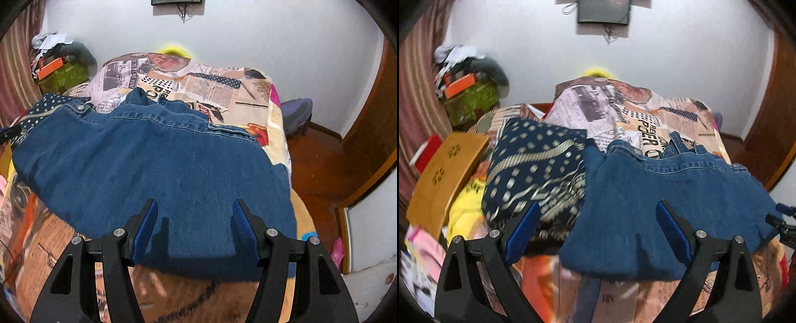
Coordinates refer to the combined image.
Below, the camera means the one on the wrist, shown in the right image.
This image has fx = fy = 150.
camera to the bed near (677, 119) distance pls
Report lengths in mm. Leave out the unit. 529
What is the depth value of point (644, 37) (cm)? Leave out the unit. 88.0
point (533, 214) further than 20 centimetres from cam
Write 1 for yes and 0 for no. 0
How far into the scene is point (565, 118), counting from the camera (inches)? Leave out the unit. 16.5
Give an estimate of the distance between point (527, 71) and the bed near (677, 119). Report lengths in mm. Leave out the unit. 1254
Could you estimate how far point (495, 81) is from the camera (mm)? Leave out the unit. 1000
